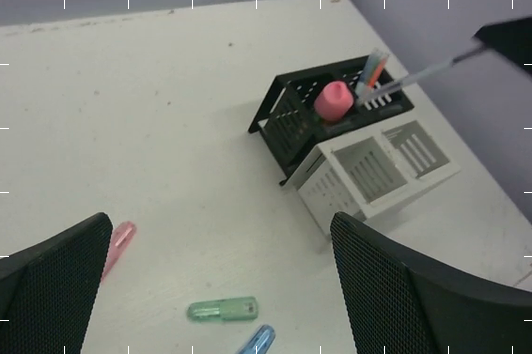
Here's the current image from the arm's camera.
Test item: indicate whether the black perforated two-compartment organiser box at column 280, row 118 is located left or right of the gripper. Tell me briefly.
My answer: right.

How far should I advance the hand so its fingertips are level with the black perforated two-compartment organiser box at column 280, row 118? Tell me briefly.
Looks like 32.8 centimeters.

